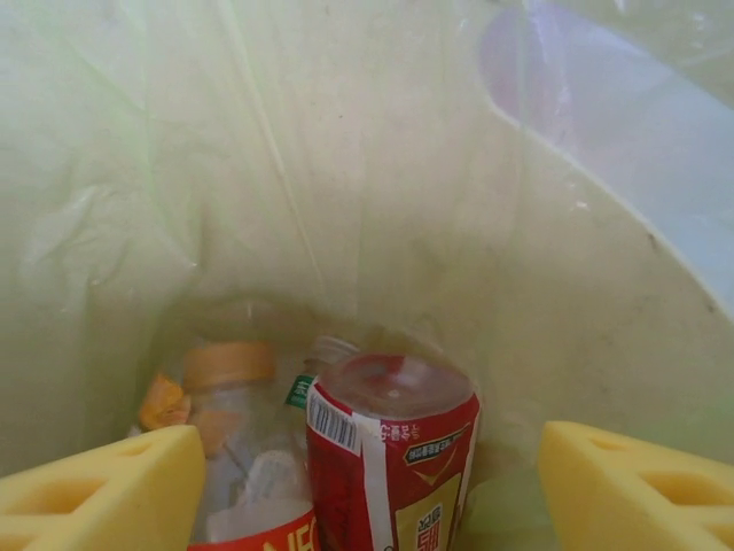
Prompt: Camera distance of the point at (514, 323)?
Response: Approximately 0.150 m

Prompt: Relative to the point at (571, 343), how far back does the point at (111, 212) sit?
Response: Approximately 0.033 m

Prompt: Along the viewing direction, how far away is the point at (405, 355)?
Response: Approximately 0.211 m

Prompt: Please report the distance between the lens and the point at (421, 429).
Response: Approximately 0.169 m

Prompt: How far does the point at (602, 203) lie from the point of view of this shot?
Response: Approximately 0.103 m

